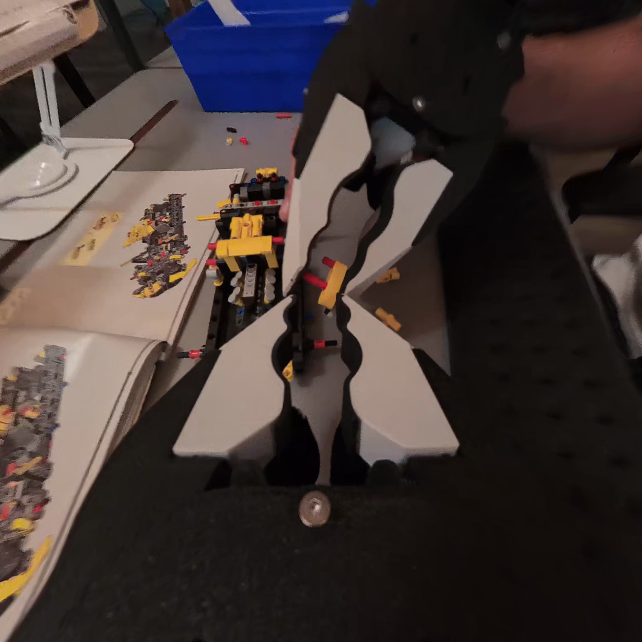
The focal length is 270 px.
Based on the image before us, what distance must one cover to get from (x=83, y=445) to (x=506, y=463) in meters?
0.243

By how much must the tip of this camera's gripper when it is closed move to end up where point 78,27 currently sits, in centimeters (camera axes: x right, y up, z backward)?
(-28.0, 32.4, -15.9)

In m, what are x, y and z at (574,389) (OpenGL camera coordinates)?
(0.155, -0.042, -0.165)

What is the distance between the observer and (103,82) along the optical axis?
2.444 m

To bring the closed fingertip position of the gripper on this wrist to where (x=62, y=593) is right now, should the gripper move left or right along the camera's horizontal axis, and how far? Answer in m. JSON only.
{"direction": "left", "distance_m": 0.041}

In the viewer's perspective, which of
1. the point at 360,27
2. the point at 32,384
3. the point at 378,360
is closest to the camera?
the point at 378,360

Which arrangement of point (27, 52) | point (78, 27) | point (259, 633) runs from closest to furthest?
1. point (259, 633)
2. point (27, 52)
3. point (78, 27)

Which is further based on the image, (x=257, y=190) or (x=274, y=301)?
(x=257, y=190)

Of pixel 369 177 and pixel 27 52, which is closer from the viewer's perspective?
pixel 369 177

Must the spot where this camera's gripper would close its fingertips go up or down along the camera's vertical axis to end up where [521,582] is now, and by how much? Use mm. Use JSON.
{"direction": "down", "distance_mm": 55}

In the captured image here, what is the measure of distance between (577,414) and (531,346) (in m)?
0.045

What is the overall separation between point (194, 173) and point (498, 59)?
357 mm

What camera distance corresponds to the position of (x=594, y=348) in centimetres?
17.5

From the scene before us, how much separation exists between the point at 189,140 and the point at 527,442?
1.775ft

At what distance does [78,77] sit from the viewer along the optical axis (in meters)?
1.681

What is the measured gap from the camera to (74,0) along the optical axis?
310 millimetres

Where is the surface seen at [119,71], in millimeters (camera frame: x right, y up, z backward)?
(-1930, 2394, -2580)

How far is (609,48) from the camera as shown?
0.678ft

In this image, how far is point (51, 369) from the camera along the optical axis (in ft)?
0.676

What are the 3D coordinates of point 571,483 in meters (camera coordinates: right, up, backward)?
(0.132, -0.086, -0.142)

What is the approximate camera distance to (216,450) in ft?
0.207

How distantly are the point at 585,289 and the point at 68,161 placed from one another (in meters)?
0.629

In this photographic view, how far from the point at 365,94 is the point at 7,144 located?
2.639 metres

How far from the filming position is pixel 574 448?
0.149 m

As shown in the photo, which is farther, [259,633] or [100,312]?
[100,312]

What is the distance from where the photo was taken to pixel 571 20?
40.4cm

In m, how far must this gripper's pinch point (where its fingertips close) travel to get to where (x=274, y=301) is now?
0.072
